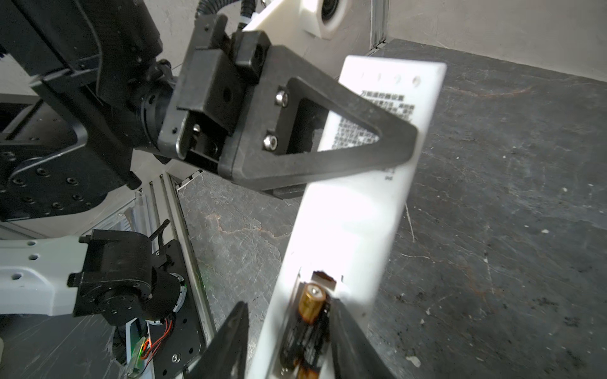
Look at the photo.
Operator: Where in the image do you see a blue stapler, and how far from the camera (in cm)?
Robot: blue stapler not visible
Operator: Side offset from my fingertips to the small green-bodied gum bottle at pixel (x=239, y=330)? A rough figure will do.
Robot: no small green-bodied gum bottle visible
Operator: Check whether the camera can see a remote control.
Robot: yes
